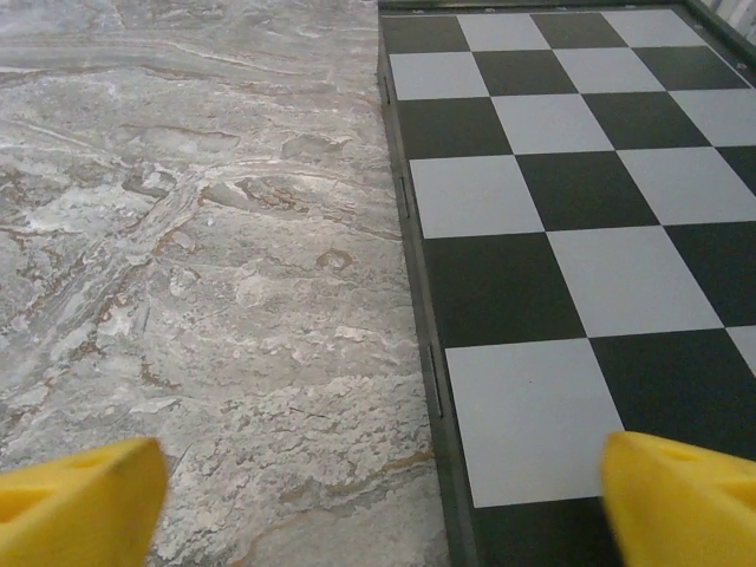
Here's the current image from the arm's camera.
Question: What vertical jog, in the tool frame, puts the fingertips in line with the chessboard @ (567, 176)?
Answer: You'd move 3.6 cm up.

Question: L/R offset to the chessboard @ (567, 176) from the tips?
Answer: Best guess: 6.7 cm right.

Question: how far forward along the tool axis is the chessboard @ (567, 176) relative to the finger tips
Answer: It's 9.8 cm.

